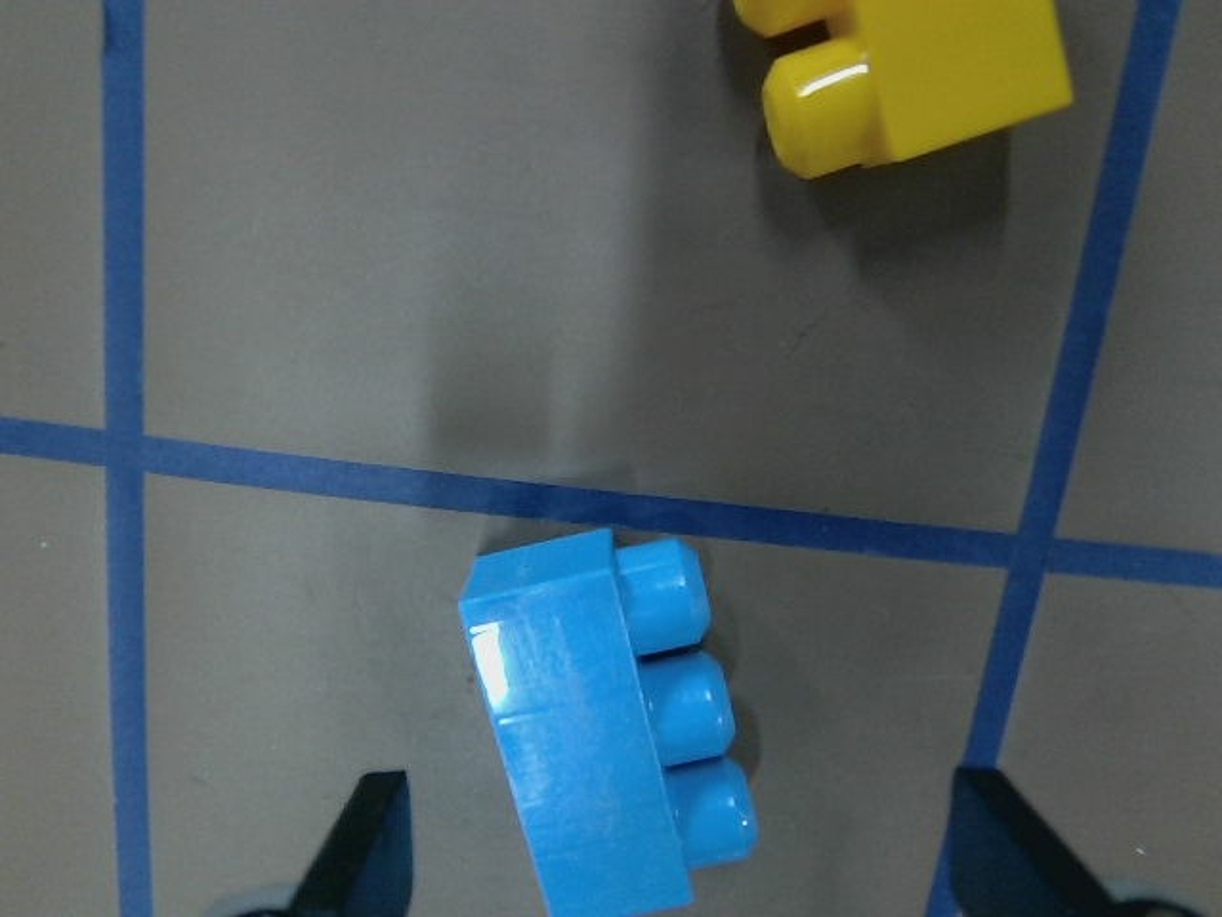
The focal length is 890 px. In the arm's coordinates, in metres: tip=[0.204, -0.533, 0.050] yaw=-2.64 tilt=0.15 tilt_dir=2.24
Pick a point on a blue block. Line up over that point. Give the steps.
Blue block: at (613, 736)
Where the gripper would land: (664, 652)
Offset right in the image ≈ -0.012 m
Offset up in the image ≈ -0.018 m
Image right, in the arm's axes = (cos(yaw), sin(yaw)) = (cos(-2.64), sin(-2.64)) = (-0.877, -0.481)
Image up, in the arm's axes = (-sin(yaw), cos(yaw)) = (0.481, -0.877)
Move = offset right * image right + offset up * image up = -0.012 * (-0.877, -0.481) + (-0.018) * (0.481, -0.877) = (0.002, 0.022) m
Target = tip + move = (0.204, -0.533) + (0.002, 0.022) = (0.206, -0.511) m
Length of the move = sqrt(0.002^2 + 0.022^2) = 0.022 m
Lined up before the move (within 0.02 m)? 0.022 >= 0.02, so no
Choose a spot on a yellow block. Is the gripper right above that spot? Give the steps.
Yellow block: at (913, 77)
Where the gripper would land: (664, 652)
Offset right in the image ≈ 0.051 m
Offset up in the image ≈ 0.124 m
Image right, in the arm's axes = (cos(yaw), sin(yaw)) = (cos(-2.64), sin(-2.64)) = (-0.877, -0.481)
Image up, in the arm's axes = (-sin(yaw), cos(yaw)) = (0.481, -0.877)
Move = offset right * image right + offset up * image up = 0.051 * (-0.877, -0.481) + 0.124 * (0.481, -0.877) = (0.015, -0.133) m
Target = tip + move = (0.204, -0.533) + (0.015, -0.133) = (0.219, -0.666) m
Length of the move = sqrt(0.015^2 + (-0.133)^2) = 0.134 m
Lined up (within 0.02 m)? 0.134 >= 0.02, so no
